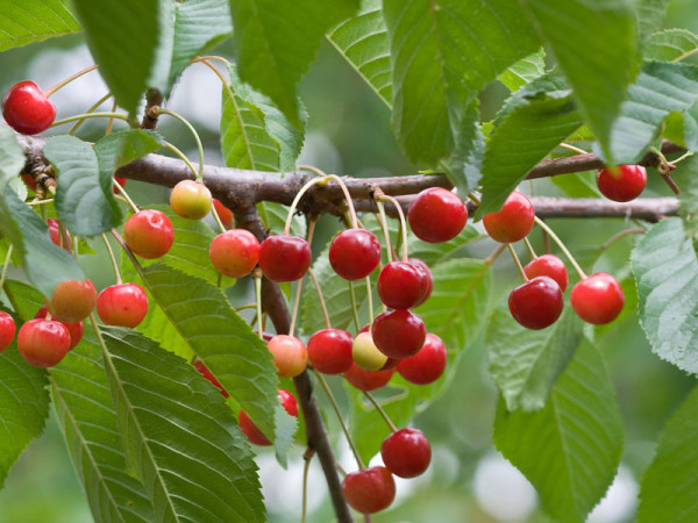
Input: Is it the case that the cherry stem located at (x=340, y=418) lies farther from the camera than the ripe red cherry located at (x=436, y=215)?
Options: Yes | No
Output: Yes
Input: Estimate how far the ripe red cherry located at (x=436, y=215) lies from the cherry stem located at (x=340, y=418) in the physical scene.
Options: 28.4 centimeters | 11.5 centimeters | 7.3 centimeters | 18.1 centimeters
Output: 11.5 centimeters
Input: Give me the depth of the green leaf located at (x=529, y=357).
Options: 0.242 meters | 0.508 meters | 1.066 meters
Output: 0.508 meters
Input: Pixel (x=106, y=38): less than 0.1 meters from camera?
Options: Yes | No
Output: No
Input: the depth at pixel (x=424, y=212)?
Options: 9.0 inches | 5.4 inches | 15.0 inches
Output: 15.0 inches
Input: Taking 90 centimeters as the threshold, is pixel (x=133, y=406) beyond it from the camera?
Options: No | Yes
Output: No
